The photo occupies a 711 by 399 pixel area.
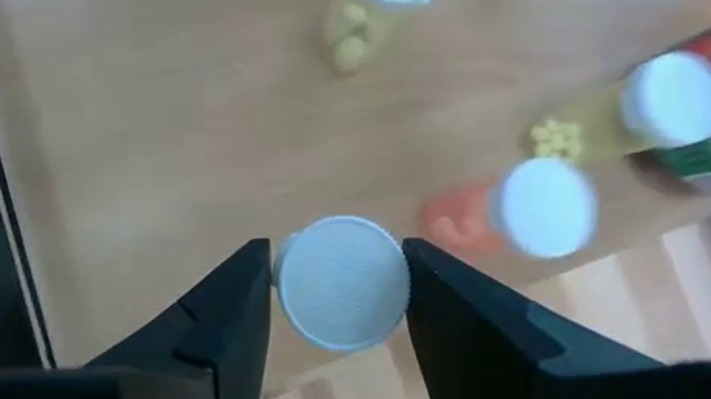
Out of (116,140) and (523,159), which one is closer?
(116,140)

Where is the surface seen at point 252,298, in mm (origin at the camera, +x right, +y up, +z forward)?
(-16, -15, 77)

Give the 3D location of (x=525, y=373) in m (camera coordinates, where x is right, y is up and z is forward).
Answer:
(0.021, -0.022, 0.065)

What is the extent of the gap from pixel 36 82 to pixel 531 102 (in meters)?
0.193

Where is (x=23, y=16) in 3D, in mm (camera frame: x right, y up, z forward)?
(-122, 67, 168)

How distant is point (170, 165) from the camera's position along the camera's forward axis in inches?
6.91

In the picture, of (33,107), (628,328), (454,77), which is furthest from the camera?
(628,328)

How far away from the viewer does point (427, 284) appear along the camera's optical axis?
94mm

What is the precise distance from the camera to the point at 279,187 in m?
0.184

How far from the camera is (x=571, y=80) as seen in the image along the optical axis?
8.64 inches

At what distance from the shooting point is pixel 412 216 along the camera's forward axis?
0.196 meters

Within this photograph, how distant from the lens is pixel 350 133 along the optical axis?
19.3 cm

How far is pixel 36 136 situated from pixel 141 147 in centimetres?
3.7

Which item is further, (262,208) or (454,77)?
(454,77)

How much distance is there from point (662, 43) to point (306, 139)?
0.545 feet

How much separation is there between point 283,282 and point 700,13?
0.801 ft

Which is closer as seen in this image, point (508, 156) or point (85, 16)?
point (85, 16)

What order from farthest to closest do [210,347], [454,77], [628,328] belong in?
[628,328] → [454,77] → [210,347]

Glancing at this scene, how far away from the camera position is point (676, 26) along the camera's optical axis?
0.235 m

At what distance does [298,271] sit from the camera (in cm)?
9.5

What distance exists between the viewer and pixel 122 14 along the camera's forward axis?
177mm

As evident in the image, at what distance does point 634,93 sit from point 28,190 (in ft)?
0.646
